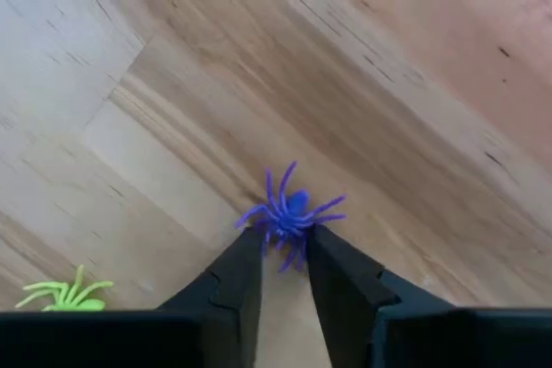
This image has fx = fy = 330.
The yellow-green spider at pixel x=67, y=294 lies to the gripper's left.
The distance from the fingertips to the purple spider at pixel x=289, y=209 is 0.011 m.
